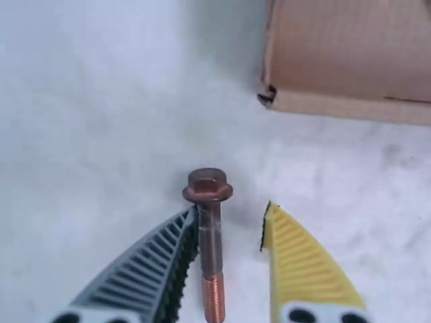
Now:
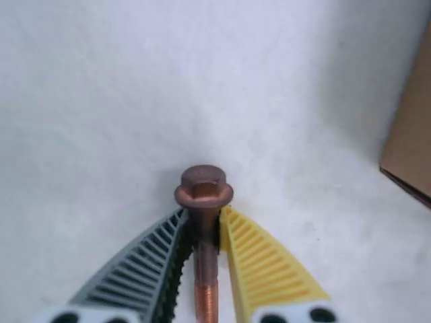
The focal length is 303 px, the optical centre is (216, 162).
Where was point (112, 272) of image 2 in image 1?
on the gripper
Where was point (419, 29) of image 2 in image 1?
out of view
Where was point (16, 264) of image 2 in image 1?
out of view
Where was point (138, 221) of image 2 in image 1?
[41, 169]
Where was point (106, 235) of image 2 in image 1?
[13, 187]
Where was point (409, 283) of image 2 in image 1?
[316, 211]
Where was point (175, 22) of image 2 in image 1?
out of view
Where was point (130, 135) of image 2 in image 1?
[21, 84]
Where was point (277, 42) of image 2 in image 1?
out of view
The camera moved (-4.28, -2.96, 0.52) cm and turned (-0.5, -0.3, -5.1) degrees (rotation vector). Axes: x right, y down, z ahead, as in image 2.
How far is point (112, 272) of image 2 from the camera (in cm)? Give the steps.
Match in image 1: it moves with the camera, so can't triangulate
Depth by eye ≈ 8.8 cm
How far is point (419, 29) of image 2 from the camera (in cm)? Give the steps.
Match in image 1: out of view, so can't triangulate
Depth by eye ≈ 11.4 cm
